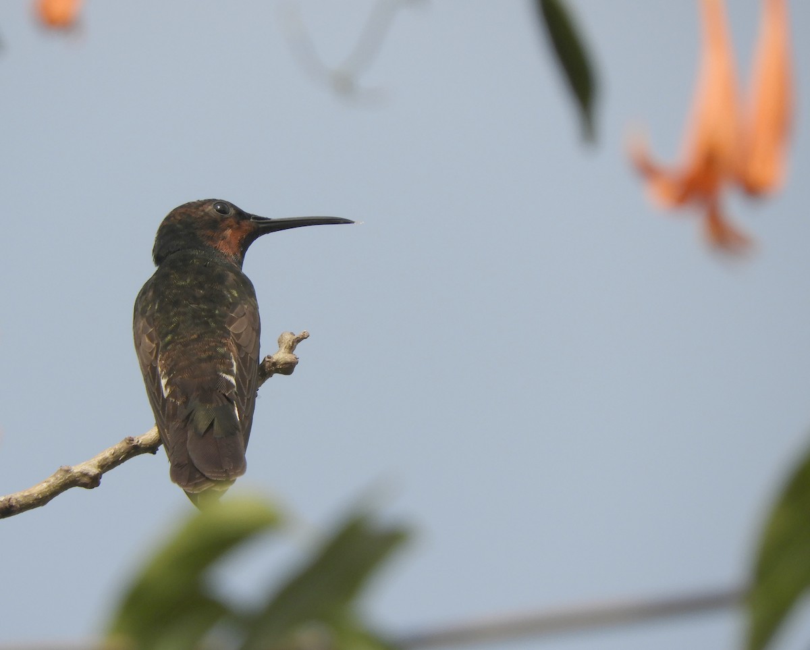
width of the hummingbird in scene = 36 millimetres
